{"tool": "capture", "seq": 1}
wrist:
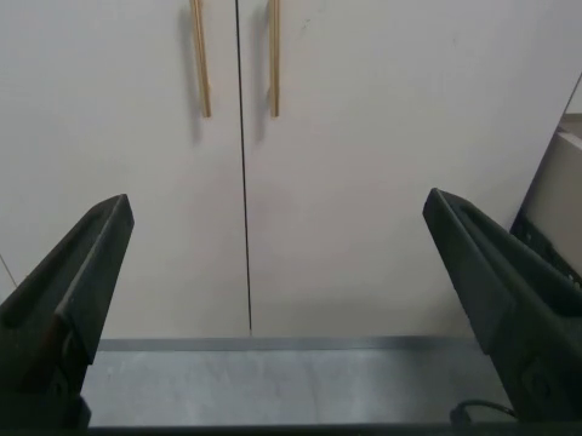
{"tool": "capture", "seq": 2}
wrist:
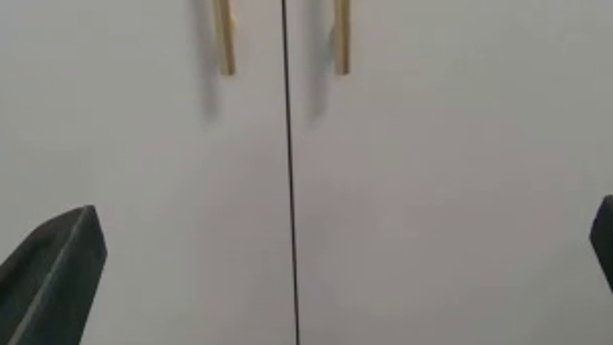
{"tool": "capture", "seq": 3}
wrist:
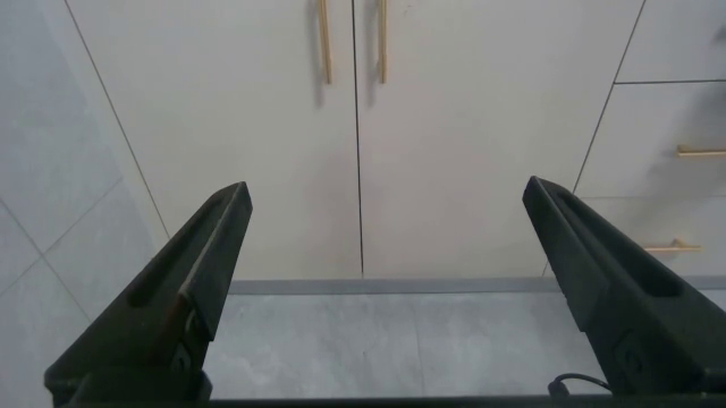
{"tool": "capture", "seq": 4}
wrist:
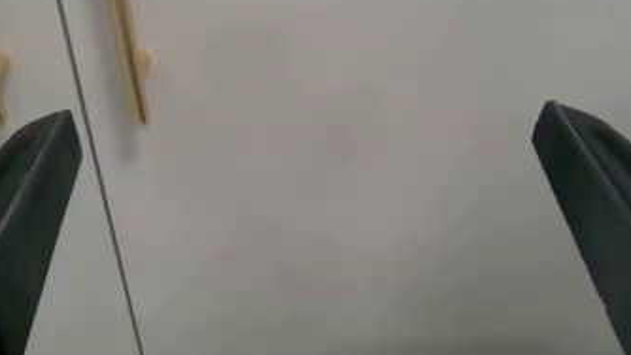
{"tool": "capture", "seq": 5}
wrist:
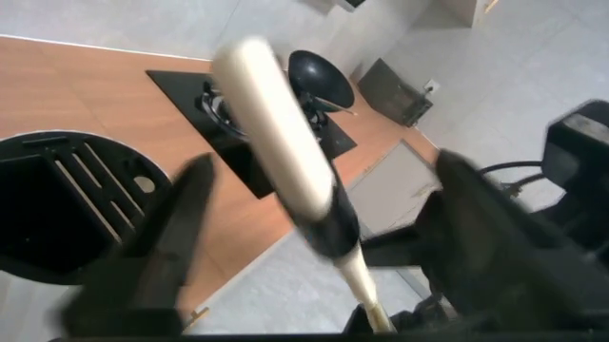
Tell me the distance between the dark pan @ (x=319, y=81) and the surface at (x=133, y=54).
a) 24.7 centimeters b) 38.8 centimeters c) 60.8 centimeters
c
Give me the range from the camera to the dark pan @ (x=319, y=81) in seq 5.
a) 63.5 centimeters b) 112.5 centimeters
b
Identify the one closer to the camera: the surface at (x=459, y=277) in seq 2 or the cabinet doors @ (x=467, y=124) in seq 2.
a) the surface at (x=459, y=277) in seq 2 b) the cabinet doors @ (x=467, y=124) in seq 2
b
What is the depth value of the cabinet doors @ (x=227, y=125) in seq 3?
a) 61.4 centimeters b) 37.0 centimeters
a
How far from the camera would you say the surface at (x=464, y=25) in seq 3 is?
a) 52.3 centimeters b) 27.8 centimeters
a
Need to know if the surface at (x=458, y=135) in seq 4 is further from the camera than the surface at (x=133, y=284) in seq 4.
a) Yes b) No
b
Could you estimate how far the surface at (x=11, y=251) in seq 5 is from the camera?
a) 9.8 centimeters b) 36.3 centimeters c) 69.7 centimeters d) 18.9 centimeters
d
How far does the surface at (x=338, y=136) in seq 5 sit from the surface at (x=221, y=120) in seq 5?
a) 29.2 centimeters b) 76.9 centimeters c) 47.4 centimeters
c
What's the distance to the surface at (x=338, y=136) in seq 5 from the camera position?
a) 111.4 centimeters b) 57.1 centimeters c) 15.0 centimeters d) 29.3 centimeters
a
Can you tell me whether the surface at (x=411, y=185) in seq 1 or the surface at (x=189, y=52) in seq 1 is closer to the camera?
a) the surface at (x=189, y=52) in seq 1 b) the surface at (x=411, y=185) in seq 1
a
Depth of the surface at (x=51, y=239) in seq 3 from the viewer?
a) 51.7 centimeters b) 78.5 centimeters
a
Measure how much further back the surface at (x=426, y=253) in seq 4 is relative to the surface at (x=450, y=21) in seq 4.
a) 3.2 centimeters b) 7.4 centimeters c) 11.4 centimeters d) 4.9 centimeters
c
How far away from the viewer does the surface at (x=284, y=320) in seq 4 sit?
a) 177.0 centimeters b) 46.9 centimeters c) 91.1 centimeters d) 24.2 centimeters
b
